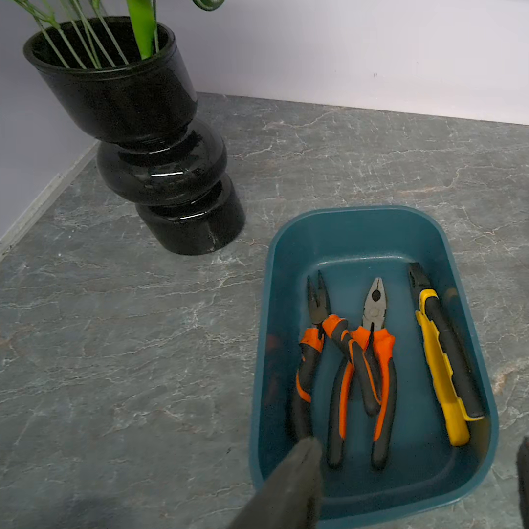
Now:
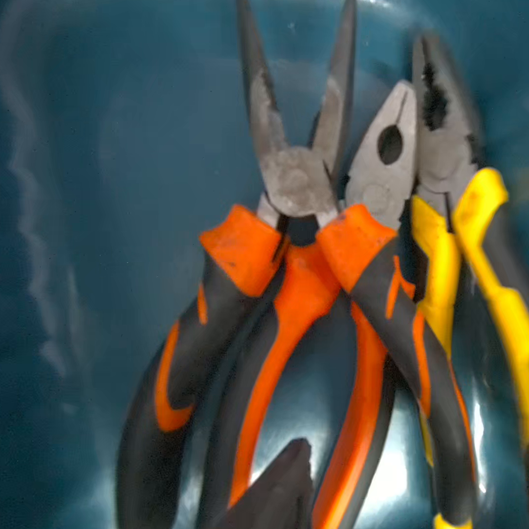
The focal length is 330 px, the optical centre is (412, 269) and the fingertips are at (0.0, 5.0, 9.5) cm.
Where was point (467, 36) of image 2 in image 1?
[422, 259]
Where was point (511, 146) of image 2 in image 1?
[439, 282]
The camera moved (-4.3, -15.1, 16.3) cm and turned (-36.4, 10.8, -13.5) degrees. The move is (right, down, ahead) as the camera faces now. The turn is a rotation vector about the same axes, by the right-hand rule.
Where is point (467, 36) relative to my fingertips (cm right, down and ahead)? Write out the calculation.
Match in image 1: (422, 259)
Lens distortion: small
Without the rotation = (422, 259) rotated by (36.4, -10.8, 13.5) degrees = (385, 5)
Shift in x = 385 − 467 = -82 px
Pixels from centre = 385 − 412 = -27 px
Depth = (focal length × move right − pixels from centre × move ahead) / shift = (330 × (-4.3) − (-27) × 16.3) / (-82) = (-1419 − (-440.1)) / (-82) = -978.9 / (-82) = 11.9 cm
Right of the camera ≈ 2.0 cm
Down from the camera ≈ -7.8 cm
From the fingertips = (right, down, depth) − fingertips = (2.0, -7.8, 11.9) − (0.0, 5.0, 9.5) = (2.0, -12.8, 2.4) cm
Would closing now pinch that exact spot? no
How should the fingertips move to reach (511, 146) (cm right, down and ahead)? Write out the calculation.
Match in image 1: (439, 282)
Lens distortion: small
Without the rotation = (439, 282) rotated by (36.4, -10.8, 13.5) degrees = (398, 46)
Shift in x = 398 − 511 = -113 px
Pixels from centre = 398 − 412 = -14 px
Depth = (focal length × move right − pixels from centre × move ahead) / shift = (330 × (-4.3) − (-14) × 16.3) / (-113) = (-1419 − (-228.2)) / (-113) = -1190.8 / (-113) = 10.5 cm
Right of the camera ≈ 3.2 cm
Down from the camera ≈ -3.6 cm
From the fingertips = (right, down, depth) − fingertips = (3.2, -3.6, 10.5) − (0.0, 5.0, 9.5) = (3.2, -8.6, 1.0) cm
Would closing now pinch that exact spot? no
